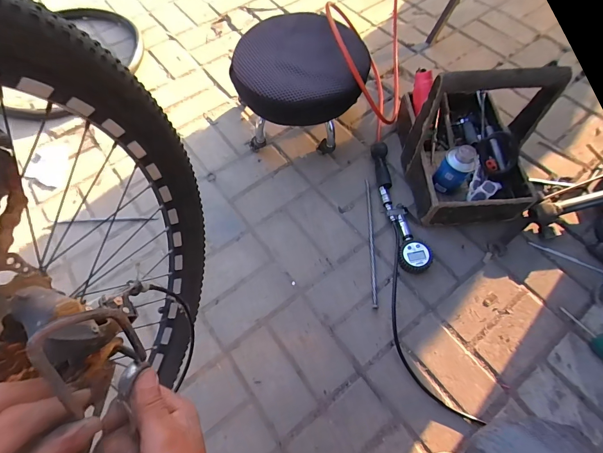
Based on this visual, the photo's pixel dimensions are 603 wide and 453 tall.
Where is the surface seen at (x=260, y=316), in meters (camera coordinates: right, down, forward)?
(-0.087, 0.192, 0.659)

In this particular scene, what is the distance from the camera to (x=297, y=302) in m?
0.679

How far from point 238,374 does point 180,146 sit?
0.454 meters

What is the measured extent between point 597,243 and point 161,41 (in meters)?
1.327

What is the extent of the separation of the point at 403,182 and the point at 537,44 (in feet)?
2.317

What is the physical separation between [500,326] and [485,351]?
6.2cm

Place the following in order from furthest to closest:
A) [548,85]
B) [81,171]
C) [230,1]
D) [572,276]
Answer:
1. [230,1]
2. [81,171]
3. [572,276]
4. [548,85]

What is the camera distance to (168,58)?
1011 mm

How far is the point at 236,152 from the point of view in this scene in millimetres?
851

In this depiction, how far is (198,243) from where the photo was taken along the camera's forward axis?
499 millimetres

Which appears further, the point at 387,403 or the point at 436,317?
the point at 436,317

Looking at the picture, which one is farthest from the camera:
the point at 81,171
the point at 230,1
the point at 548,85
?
the point at 230,1

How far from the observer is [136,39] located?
1027mm

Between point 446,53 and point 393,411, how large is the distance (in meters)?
1.026

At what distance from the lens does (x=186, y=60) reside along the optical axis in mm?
1015

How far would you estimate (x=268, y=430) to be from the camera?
0.579 meters

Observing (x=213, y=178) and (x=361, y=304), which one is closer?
(x=361, y=304)

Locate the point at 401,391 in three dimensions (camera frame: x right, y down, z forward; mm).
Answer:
(191, 316, 595)

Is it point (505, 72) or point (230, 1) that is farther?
point (230, 1)

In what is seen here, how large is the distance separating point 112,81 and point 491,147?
0.750 m

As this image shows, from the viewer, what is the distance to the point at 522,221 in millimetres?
704

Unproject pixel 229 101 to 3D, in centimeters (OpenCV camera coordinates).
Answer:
(-21.6, -37.6, 93.3)

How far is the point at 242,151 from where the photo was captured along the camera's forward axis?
85.3cm
